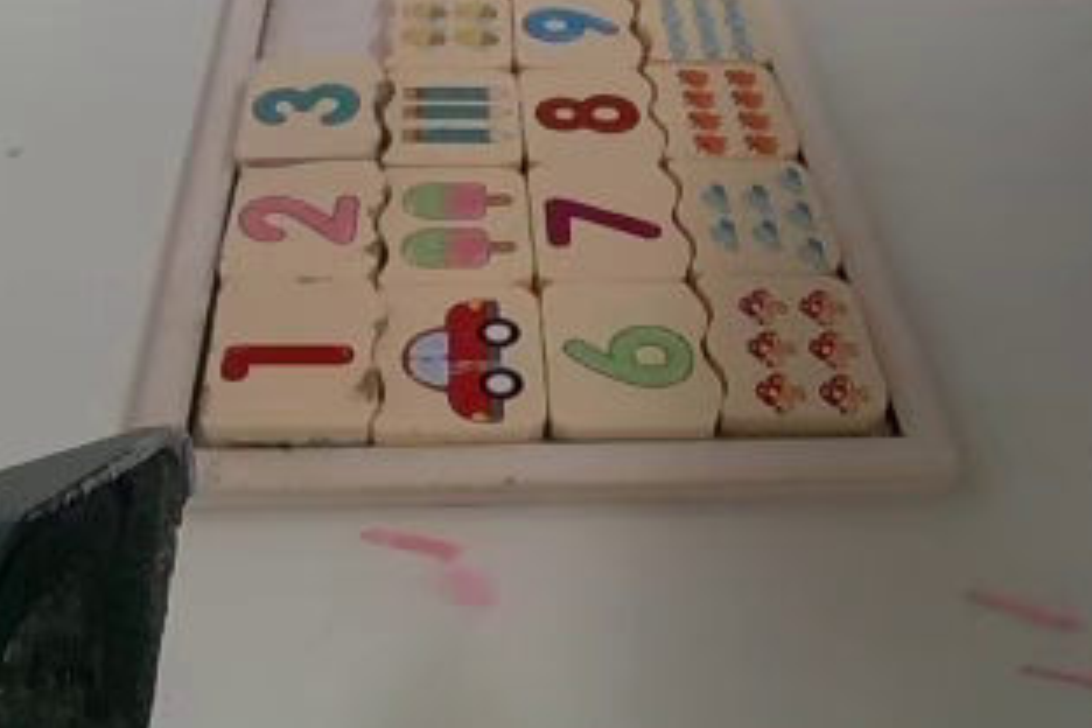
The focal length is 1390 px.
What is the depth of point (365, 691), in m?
0.185
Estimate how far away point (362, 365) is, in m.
0.226
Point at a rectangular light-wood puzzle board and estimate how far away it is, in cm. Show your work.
Pixel: (523, 236)
Edge pixels: (176, 209), (862, 209)
Apparent size = 862 - 176 = 686 px
Real size ≈ 13.1 cm
Depth = focal length * real size / apparent size = 1390 * 13.1 / 686 = 26.5 cm
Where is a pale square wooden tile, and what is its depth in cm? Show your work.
Pixel: (306, 218)
Edge pixels: (229, 220), (376, 220)
Apparent size = 376 - 229 = 147 px
Real size ≈ 2.7 cm
Depth = focal length * real size / apparent size = 1390 * 2.7 / 147 = 25.5 cm
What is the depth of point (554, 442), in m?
0.219
